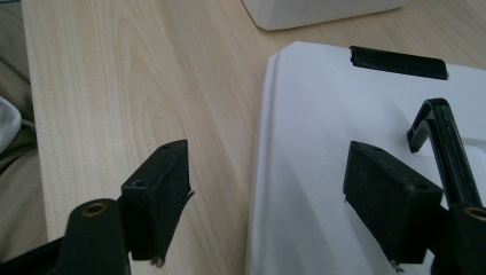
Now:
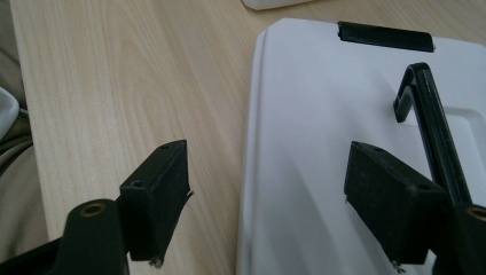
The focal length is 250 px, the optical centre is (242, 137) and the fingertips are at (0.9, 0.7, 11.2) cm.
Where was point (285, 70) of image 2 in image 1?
[298, 95]
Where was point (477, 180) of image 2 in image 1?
out of view
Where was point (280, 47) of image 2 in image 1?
[292, 71]
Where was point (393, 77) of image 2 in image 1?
[406, 105]
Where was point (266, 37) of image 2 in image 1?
[278, 59]
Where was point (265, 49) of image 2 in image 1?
[277, 72]
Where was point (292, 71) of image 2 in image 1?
[305, 96]
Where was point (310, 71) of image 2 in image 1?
[322, 97]
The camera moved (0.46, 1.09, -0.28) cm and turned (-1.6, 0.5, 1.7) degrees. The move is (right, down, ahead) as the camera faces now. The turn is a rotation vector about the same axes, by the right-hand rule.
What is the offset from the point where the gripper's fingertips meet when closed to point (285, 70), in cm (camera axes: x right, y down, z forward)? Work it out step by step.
Match in image 1: (298, 95)
Lens distortion: small
With the camera's turn undone = (298, 95) rotated by (1.6, -0.5, -1.7) degrees = (295, 86)
Parallax in y = 86 − 70 = 16 px
Pixels from centre = 86 − 137 = -51 px
Depth = (focal length × move down − pixels from centre × move ahead) / parallax = (250 × 1.09 − (-51) × (-0.28)) / 16 = (272.5 − 14.28) / 16 = 258.22 / 16 = 16.1 cm
Right of the camera = (x − centre x) × depth / focal length = (285 − 242) × 16.1 / 250 = 2.8 cm
Down from the camera = (y − centre y) × depth / focal length = (70 − 137) × 16.1 / 250 = -4.3 cm
Offset = (right, down, depth) − fingertips = (2.8, -4.3, 16.1) − (0.9, 0.7, 11.2) = (1.9, -5.0, 4.9) cm
Is that point where the fingertips would close? no
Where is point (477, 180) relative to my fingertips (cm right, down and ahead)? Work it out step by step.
Match in image 1: out of view, so can't triangulate
Depth by eye ≈ 14.2 cm
Right of the camera ≈ 13.5 cm
Down from the camera ≈ 2.5 cm
Offset = (right, down, depth) − fingertips = (13.5, 2.5, 14.2) − (0.9, 0.7, 11.2) = (12.6, 1.8, 3.0) cm
Is that point where the fingertips would close? no
